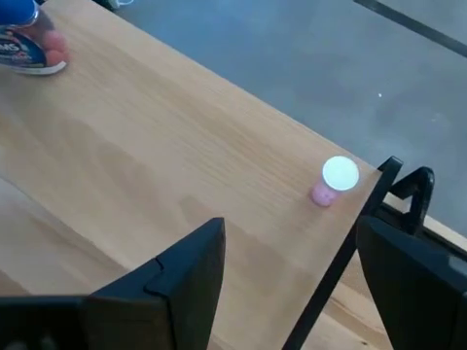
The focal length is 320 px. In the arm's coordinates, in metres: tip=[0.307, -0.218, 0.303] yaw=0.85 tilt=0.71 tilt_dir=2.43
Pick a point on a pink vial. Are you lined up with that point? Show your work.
Pink vial: at (339, 180)
Going straight down, the gripper lands at: (279, 266)
Error right in the picture: about 0.041 m
Error up in the picture: about 0.056 m
Picture right, in the arm's axes = (cos(yaw), sin(yaw)) = (cos(0.85), sin(0.85)) = (0.660, 0.751)
Picture up, in the arm's axes = (-sin(yaw), cos(yaw)) = (-0.751, 0.660)
Move = error right * picture right + error up * picture up = 0.041 * (0.660, 0.751) + 0.056 * (-0.751, 0.660) = (-0.015, 0.068) m
Target = tip + move = (0.307, -0.218) + (-0.015, 0.068) = (0.292, -0.150) m
Distance to move = sqrt((-0.015)^2 + 0.068^2) = 0.070 m
Lined up (within 0.02 m)? 0.070 >= 0.02, so no
